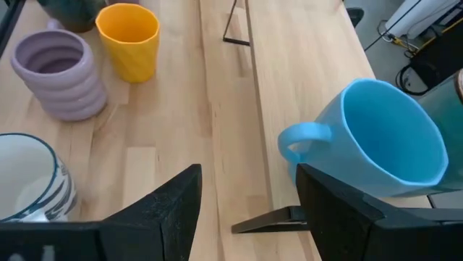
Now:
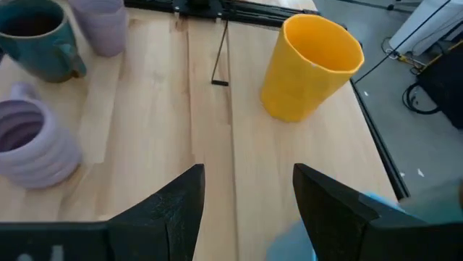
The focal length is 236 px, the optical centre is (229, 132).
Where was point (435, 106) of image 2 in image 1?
[426, 88]
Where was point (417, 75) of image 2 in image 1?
[410, 58]
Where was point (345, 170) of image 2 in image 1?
hidden
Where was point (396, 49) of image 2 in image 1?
[390, 31]
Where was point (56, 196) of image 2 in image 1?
[87, 130]
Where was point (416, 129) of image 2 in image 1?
hidden
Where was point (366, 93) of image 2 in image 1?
hidden
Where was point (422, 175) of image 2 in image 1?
hidden
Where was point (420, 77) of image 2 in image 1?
[413, 60]
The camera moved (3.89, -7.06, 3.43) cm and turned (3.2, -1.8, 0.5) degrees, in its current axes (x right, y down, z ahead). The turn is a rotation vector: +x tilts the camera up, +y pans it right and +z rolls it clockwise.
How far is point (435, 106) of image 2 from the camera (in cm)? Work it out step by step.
Same point in image 1: (426, 88)
Lens distortion: small
Without the rotation = (426, 88) rotated by (-3.2, 1.8, -0.5) degrees = (437, 99)
Parallax in y = 99 - 106 = -7 px, too small to triangulate
Depth ~ 200.8 cm
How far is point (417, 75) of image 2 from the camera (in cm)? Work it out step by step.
Same point in image 1: (410, 58)
Lens distortion: small
Without the rotation = (410, 58) rotated by (-3.2, 1.8, -0.5) degrees = (418, 69)
Parallax in y = 69 - 75 = -6 px, too small to triangulate
Depth ~ 222.6 cm
